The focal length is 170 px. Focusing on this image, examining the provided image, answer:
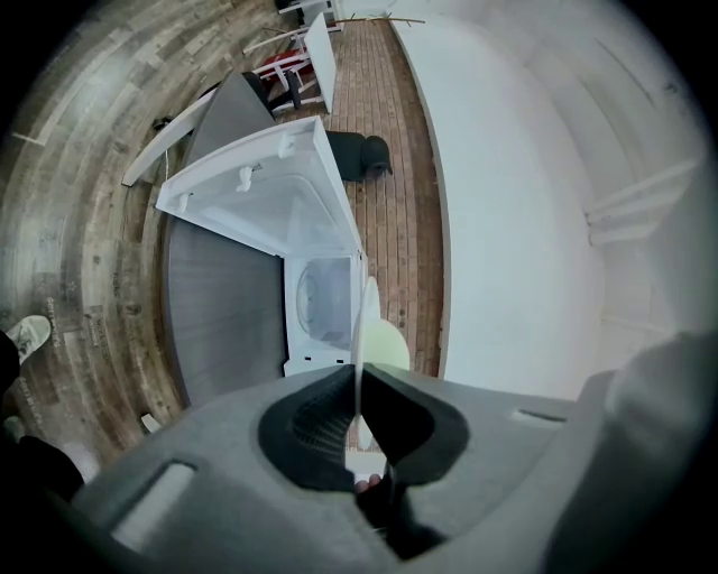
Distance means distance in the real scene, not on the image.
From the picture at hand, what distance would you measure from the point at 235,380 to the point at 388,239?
90.6cm

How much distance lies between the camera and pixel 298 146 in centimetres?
11.2

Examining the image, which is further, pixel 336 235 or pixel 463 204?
pixel 463 204

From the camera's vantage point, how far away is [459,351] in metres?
0.78

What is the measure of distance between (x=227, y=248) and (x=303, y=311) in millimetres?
295

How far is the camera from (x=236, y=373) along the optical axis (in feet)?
0.97

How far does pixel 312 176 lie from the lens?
0.477ft

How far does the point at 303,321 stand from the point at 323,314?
70 mm

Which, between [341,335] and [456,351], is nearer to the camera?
[341,335]

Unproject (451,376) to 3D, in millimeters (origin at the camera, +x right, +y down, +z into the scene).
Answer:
(505, 496, 789)

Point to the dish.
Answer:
(361,331)

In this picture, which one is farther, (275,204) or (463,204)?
(463,204)

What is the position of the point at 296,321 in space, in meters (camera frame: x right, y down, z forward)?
(-0.193, 0.112, 0.502)

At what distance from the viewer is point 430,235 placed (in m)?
0.91

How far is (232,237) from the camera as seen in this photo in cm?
28.3

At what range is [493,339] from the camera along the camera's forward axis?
0.76m

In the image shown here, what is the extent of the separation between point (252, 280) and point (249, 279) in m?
0.01

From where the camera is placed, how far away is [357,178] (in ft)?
2.50
